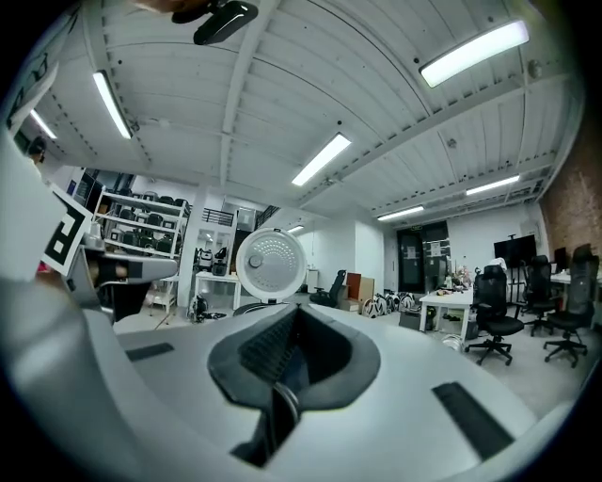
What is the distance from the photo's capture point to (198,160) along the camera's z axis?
7.417 feet

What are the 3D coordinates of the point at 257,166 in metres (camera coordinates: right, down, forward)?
(-0.828, -1.323, 2.508)

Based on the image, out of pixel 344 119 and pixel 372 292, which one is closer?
pixel 344 119

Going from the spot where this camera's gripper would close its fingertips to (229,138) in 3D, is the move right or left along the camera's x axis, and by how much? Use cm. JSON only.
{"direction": "left", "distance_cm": 100.1}

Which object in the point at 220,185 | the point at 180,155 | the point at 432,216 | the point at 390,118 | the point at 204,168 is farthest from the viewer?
the point at 432,216

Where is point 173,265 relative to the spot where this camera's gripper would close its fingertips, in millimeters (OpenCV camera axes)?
(-151, -14, 34)

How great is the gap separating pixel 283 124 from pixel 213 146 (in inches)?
50.89

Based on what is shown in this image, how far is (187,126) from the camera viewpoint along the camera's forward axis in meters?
1.405

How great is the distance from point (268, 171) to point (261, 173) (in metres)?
0.187

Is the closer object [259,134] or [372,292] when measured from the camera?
[259,134]

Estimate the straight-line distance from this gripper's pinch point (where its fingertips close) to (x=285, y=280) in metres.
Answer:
0.436

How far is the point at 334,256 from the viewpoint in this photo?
3.960 metres

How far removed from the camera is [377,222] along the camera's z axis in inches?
159.50

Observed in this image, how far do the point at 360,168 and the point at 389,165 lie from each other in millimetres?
621

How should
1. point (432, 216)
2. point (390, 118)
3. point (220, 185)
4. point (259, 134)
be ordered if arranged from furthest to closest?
1. point (432, 216)
2. point (220, 185)
3. point (259, 134)
4. point (390, 118)

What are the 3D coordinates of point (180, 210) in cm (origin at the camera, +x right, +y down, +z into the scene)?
(-217.7, -44.6, 209.7)

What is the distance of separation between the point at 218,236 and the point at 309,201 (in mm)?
5948

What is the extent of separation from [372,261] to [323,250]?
4.980 ft

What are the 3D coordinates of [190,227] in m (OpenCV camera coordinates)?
(-2.302, -0.161, 2.536)

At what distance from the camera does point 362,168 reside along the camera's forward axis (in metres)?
2.048

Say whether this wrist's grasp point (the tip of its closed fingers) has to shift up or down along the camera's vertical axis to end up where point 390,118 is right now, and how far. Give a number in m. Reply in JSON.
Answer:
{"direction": "up", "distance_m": 1.509}

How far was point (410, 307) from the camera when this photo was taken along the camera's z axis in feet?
9.417

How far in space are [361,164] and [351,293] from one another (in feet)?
9.133

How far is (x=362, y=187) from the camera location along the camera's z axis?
2917 millimetres

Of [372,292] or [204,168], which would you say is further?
[372,292]

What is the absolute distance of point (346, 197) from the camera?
133.70 inches

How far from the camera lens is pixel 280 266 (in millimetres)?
525
